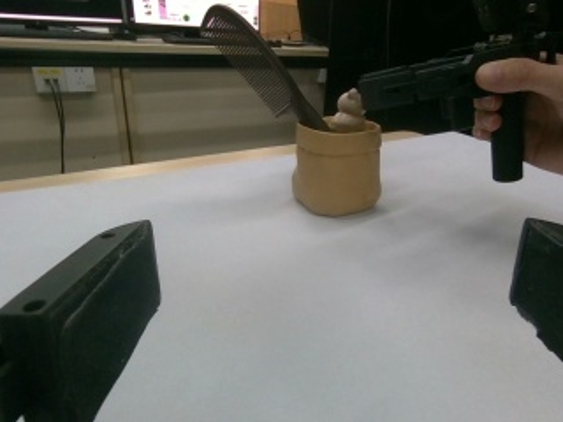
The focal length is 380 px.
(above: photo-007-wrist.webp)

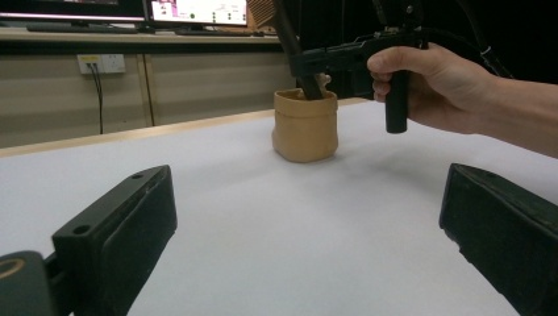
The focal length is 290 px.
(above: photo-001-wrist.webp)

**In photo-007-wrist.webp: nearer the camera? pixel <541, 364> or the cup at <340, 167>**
pixel <541, 364>

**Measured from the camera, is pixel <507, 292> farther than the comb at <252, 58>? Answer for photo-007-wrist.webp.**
no

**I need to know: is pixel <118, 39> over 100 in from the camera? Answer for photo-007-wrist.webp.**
no

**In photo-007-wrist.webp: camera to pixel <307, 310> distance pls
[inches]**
9.1 in

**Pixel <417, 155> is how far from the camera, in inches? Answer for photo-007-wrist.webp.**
20.8 in

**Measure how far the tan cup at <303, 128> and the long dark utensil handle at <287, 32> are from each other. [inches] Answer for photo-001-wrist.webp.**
4.1 in

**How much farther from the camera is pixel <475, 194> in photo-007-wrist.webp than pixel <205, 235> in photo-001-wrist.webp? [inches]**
7.3 in

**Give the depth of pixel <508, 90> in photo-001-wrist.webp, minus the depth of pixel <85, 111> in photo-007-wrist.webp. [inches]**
-42.5 in

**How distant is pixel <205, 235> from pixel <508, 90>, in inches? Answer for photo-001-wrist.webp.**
11.5 in

